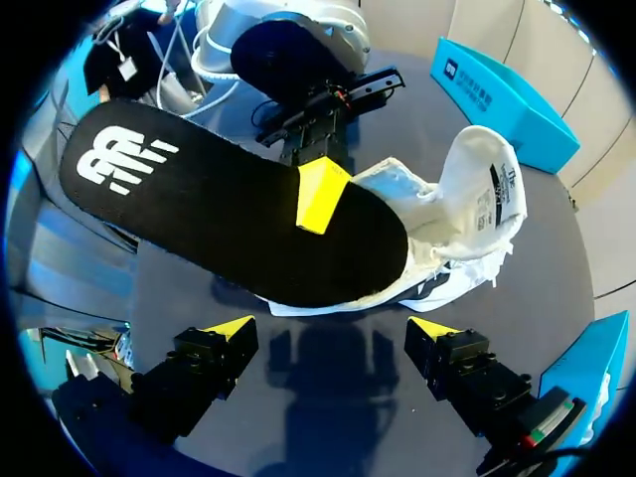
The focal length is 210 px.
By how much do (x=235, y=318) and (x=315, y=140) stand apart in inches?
7.73

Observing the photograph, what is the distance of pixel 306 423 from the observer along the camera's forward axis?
6.38 inches

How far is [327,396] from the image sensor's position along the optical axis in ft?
0.57

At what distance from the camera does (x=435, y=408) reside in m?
0.16

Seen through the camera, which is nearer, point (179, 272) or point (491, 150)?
point (491, 150)

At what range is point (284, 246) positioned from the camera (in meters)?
0.10

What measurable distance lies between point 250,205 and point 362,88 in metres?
0.10

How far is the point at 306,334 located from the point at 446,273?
5.80 inches

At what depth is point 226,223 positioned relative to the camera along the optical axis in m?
0.08

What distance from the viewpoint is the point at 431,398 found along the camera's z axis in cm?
16.7

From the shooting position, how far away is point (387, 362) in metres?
0.19

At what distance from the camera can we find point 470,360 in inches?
2.42

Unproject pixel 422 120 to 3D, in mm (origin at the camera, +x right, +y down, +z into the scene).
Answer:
(171, -234, 318)

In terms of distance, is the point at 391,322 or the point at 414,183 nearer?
the point at 414,183

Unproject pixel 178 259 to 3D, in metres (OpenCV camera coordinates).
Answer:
(-0.209, 0.021, 0.228)

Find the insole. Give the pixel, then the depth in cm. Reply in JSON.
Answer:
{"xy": [218, 214], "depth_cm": 8.0}

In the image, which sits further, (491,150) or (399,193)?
(399,193)

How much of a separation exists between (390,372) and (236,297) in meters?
0.19
